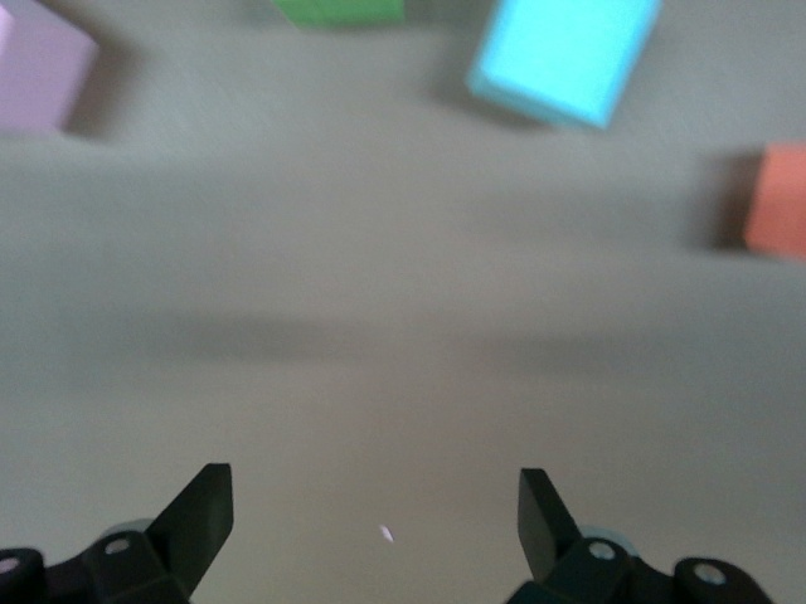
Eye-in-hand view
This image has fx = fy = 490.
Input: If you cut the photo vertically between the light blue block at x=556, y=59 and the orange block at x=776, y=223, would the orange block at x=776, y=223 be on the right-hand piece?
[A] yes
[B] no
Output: [A] yes
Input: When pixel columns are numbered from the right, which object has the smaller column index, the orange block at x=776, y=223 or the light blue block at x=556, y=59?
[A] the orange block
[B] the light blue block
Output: [A] the orange block
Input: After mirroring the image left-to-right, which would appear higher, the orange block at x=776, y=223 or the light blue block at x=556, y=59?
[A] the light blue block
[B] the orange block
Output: [A] the light blue block
